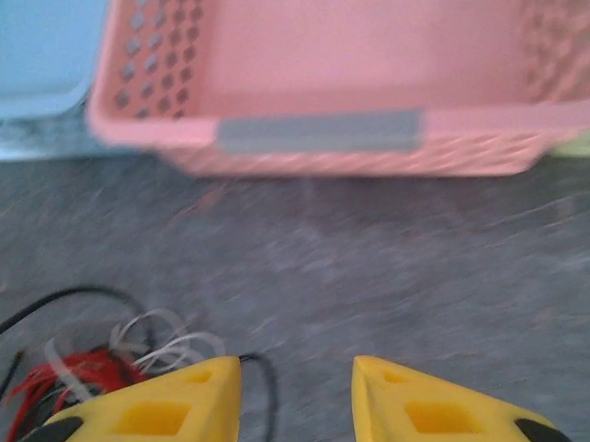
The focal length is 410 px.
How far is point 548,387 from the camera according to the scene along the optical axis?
0.612 feet

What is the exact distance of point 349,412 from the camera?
0.669ft

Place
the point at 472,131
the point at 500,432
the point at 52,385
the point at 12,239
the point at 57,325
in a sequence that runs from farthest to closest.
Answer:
1. the point at 12,239
2. the point at 57,325
3. the point at 52,385
4. the point at 472,131
5. the point at 500,432

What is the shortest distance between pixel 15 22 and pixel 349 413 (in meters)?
0.385

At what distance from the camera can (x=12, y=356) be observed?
257 mm

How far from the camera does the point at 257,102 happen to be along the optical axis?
25.6 cm

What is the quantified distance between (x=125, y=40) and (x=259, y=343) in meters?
0.170

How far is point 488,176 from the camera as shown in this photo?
0.710ft

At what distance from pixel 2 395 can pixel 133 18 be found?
0.239m

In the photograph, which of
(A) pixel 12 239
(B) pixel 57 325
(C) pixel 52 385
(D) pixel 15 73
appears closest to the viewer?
(C) pixel 52 385

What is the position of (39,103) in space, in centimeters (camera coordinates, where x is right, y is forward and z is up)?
(-12.0, 19.0, 5.6)

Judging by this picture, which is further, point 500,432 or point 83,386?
point 83,386

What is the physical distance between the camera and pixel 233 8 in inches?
11.00

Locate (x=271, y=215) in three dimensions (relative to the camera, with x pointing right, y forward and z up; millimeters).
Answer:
(-14, 240, 3)

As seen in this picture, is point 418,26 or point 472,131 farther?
point 418,26

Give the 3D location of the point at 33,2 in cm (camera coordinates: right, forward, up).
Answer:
(-21.3, 32.9, 17.8)

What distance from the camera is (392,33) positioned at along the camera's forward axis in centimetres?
24.5

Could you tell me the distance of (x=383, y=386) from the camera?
0.074 meters

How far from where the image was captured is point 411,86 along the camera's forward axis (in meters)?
0.234

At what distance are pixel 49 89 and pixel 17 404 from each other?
0.717ft

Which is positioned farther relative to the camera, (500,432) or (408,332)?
(408,332)

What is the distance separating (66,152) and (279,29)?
164 millimetres

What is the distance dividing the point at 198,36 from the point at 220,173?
95 mm
